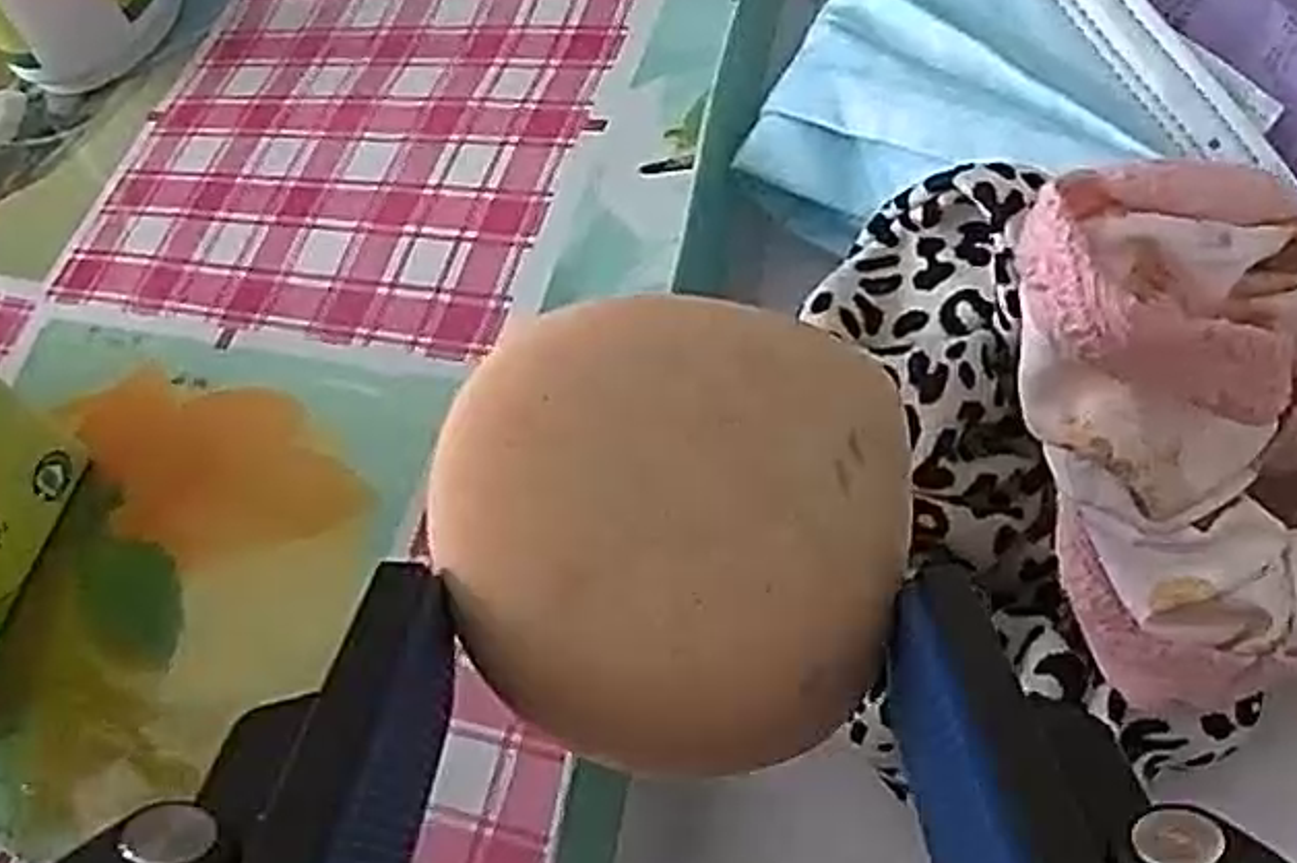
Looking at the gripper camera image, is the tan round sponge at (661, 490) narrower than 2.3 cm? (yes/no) No.
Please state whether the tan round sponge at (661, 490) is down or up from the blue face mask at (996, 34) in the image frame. Down.
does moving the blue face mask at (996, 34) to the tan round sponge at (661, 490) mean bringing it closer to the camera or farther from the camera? Closer.
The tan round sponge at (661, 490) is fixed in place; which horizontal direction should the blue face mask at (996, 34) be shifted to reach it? Left.
